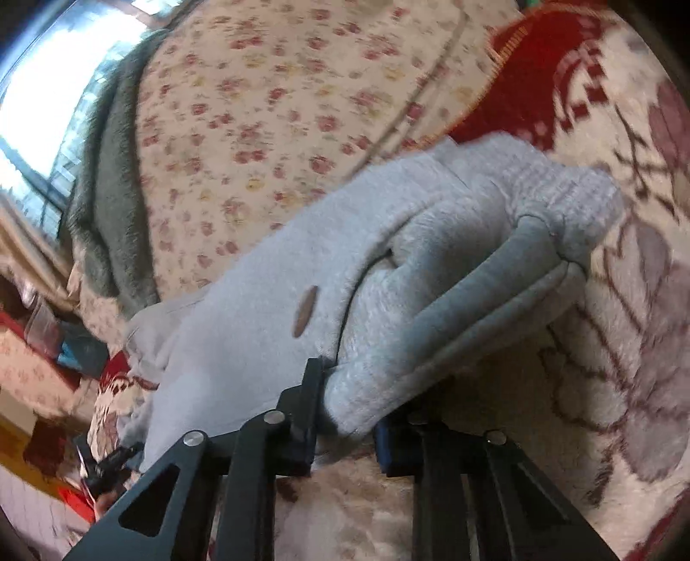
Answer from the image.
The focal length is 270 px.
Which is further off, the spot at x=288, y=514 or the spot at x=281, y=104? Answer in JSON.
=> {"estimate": "spot at x=281, y=104"}
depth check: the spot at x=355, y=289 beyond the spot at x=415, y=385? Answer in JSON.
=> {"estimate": true}
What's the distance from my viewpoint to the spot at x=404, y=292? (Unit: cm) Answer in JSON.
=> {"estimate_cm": 9.7}
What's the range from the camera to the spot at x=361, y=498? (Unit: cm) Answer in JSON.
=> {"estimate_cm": 11.4}
